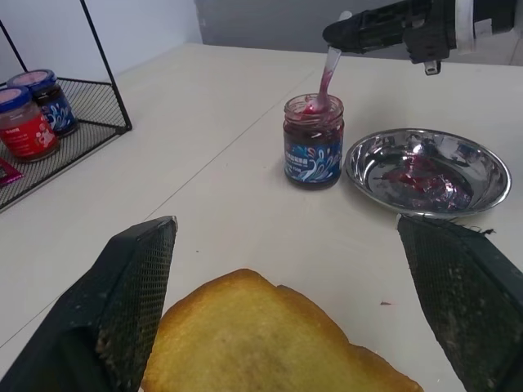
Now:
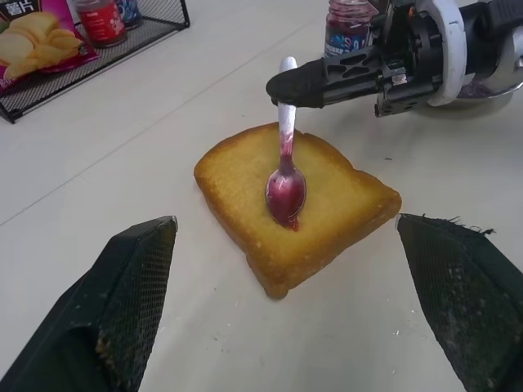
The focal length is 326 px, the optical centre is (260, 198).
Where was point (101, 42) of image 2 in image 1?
[27, 157]
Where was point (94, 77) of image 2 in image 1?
[14, 204]
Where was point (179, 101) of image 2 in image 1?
hidden
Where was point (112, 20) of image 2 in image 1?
[38, 134]
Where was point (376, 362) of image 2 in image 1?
out of view
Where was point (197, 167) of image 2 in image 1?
hidden
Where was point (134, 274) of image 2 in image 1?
on the gripper
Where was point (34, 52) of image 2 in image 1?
out of view
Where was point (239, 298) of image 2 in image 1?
out of view
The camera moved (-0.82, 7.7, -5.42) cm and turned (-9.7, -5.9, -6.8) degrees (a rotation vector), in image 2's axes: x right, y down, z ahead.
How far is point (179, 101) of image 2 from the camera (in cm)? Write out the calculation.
Match in image 1: hidden, so can't triangulate
Depth ≈ 36.8 cm
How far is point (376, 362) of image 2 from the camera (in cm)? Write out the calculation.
Match in image 1: out of view, so can't triangulate
Depth ≈ 17.2 cm
